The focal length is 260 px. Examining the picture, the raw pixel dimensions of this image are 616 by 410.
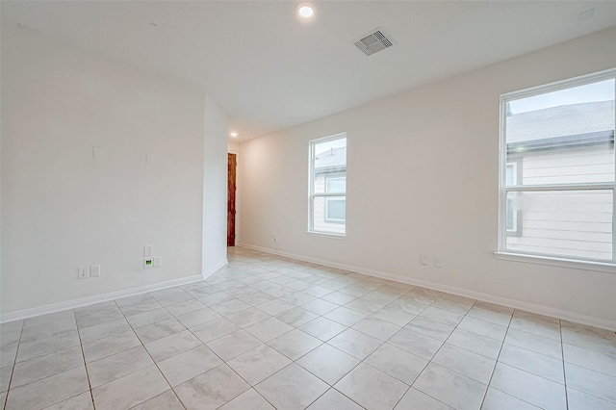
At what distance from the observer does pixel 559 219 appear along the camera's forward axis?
2.68 meters

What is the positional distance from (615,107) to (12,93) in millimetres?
5767

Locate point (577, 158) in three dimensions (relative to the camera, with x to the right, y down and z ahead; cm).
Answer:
(274, -48, 260)

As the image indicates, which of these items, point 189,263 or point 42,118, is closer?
point 42,118

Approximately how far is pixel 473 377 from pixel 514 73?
3109 mm

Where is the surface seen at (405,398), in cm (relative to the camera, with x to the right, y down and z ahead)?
(57, 114, 150)

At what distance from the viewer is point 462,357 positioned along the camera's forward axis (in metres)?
1.92

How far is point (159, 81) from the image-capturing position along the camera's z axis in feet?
11.0

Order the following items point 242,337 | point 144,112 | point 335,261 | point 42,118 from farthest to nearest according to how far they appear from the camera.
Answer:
point 335,261 → point 144,112 → point 42,118 → point 242,337

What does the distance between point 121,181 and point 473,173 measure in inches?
167

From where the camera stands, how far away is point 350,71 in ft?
10.4

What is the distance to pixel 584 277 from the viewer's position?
2.48 meters

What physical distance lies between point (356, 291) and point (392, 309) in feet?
2.08

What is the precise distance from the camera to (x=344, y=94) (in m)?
3.85

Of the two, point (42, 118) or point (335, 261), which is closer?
point (42, 118)

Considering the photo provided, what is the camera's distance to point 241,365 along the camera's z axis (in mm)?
1793

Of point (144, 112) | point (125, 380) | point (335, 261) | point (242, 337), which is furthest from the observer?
point (335, 261)

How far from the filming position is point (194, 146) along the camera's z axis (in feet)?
12.2

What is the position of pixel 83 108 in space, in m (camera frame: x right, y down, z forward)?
(-2.48, -1.07, 2.82)

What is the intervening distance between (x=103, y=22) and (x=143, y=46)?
0.38 metres

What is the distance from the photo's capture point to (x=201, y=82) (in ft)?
11.5

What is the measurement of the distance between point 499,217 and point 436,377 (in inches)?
82.9

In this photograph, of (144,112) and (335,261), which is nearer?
(144,112)
